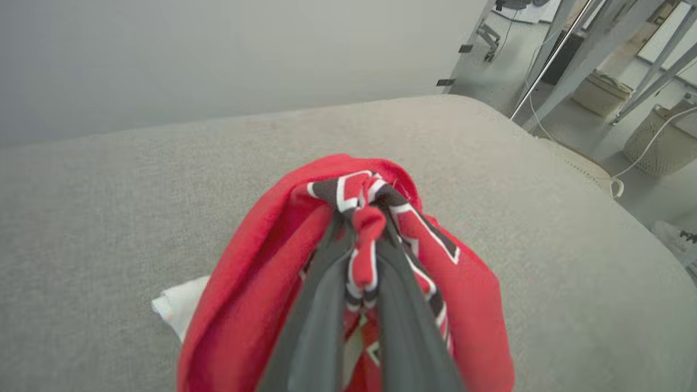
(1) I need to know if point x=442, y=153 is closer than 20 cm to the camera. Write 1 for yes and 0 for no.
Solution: 0
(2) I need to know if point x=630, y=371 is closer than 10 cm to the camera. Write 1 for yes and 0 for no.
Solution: 0
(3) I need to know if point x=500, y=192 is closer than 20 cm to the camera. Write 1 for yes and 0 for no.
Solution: 0
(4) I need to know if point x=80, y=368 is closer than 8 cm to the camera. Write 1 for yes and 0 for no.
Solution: 0
